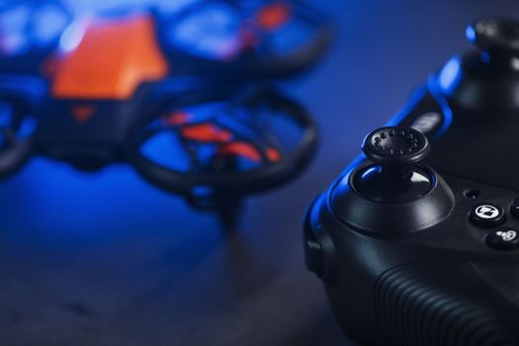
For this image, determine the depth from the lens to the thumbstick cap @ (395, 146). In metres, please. Approximately 0.266 metres
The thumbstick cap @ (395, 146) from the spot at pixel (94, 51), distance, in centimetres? Approximately 14.4 centimetres
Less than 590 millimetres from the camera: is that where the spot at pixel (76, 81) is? Yes
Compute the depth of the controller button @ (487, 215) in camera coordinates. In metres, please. Approximately 0.264 metres
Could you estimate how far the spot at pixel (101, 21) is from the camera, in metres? Approximately 0.388 metres
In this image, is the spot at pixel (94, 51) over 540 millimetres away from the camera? No
